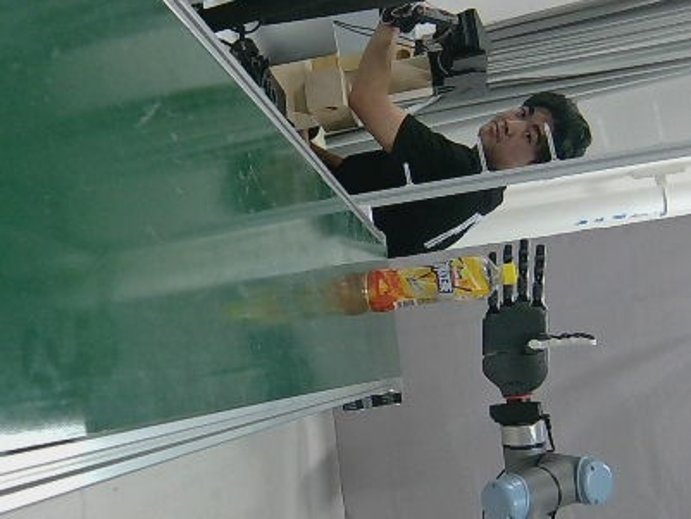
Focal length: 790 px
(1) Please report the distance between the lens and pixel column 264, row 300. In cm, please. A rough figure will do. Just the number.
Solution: 60
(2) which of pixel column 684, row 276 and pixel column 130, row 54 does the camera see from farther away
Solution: pixel column 684, row 276
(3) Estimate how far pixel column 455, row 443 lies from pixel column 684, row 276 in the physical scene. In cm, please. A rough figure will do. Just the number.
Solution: 59
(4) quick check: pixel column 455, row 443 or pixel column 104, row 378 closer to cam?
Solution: pixel column 104, row 378
